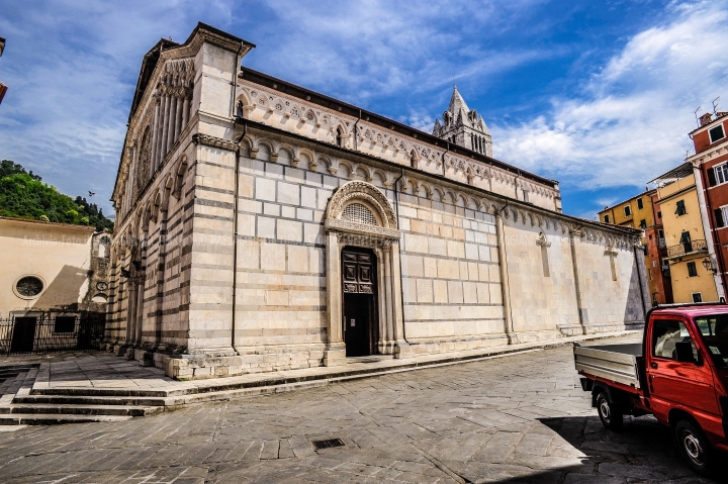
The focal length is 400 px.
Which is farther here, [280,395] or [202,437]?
[280,395]

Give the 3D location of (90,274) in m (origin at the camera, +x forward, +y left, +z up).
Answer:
(25.56, 17.43, -2.06)

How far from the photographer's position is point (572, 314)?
19812 mm

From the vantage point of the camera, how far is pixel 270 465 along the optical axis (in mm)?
4367

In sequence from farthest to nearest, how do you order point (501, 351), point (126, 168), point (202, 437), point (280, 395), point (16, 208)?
point (16, 208), point (126, 168), point (501, 351), point (280, 395), point (202, 437)

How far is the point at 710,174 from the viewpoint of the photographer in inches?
1000

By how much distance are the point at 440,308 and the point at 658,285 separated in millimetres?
33397

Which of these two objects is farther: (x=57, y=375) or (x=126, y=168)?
(x=126, y=168)

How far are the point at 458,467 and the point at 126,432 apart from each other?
4.93 m

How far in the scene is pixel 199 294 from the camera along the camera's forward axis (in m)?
9.68

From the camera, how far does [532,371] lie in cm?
1030

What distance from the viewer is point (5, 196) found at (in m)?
43.8

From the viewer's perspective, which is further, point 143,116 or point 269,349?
point 143,116

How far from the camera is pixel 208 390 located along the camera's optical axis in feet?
26.9

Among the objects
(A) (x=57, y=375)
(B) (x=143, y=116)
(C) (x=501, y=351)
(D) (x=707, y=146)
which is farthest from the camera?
(D) (x=707, y=146)

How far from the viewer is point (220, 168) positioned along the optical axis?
34.8 ft

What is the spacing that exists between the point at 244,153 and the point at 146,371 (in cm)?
643

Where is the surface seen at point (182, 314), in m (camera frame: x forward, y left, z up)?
(9.94, 4.50, -1.80)

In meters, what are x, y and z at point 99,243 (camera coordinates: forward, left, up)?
(26.31, 17.34, -0.07)

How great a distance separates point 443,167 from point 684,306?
1545cm

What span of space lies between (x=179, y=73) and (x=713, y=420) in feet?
48.3

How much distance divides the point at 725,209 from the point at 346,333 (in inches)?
1022

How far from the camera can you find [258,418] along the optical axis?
21.5 feet
